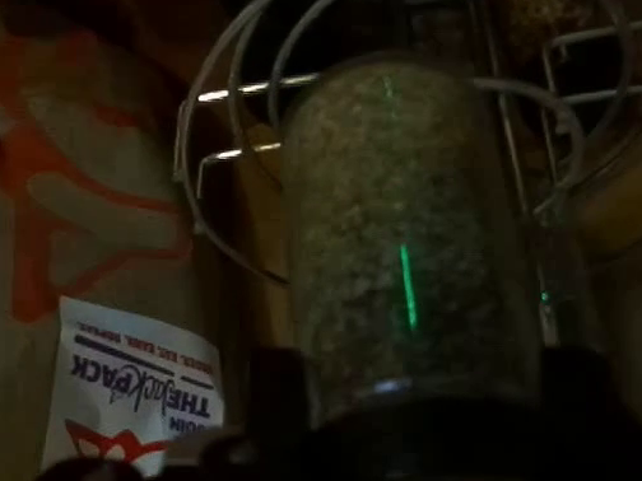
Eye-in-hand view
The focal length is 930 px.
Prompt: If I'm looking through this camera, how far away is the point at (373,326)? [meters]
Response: 0.143

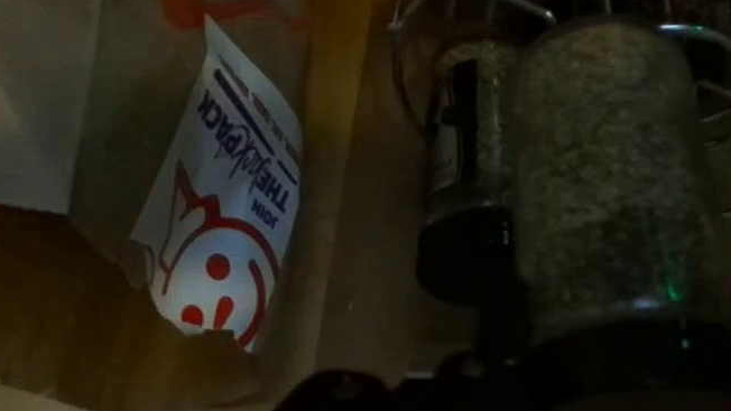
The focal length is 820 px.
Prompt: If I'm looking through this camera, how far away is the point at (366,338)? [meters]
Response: 0.351

